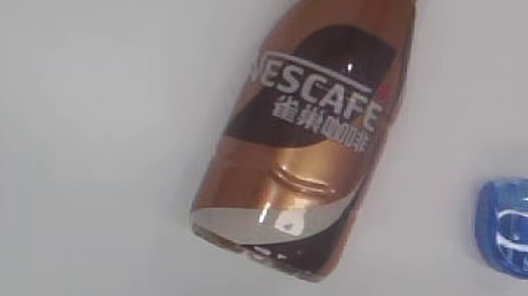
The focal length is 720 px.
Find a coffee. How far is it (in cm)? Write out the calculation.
Location: (323, 112)
Edges: (271, 31), (405, 84)
Size in the image = √((405 − 271)² + (84 − 31)²) = 144 px
Physical size ≈ 5.1 cm
Depth = focal length × physical size ÷ size in the image = 720 × 5.1 ÷ 144 = 25.5 cm
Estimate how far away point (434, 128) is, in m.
0.306
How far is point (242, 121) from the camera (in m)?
0.250
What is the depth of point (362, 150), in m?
0.249
